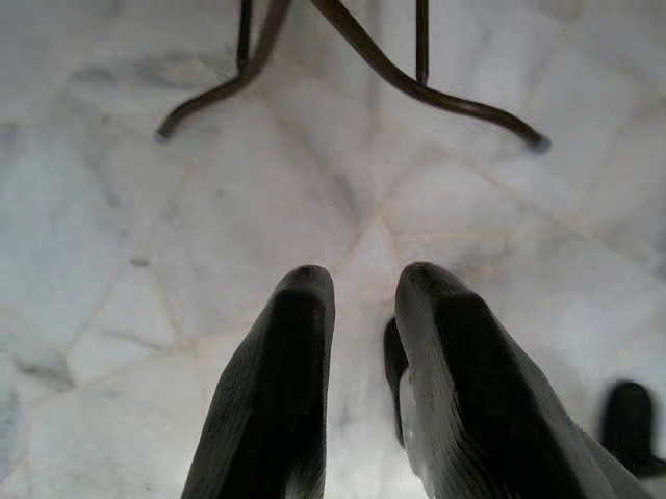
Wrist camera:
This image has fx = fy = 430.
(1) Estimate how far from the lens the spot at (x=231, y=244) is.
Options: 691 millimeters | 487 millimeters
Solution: 691 millimeters
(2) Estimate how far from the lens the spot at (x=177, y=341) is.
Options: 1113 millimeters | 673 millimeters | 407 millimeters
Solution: 673 millimeters
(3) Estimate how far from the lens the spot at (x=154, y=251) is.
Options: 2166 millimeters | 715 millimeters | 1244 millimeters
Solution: 715 millimeters
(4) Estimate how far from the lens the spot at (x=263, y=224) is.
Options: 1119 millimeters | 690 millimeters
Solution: 690 millimeters
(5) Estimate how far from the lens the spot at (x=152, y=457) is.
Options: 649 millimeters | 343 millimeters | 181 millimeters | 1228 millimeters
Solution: 649 millimeters
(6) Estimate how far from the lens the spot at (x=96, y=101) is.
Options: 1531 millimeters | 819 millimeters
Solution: 819 millimeters
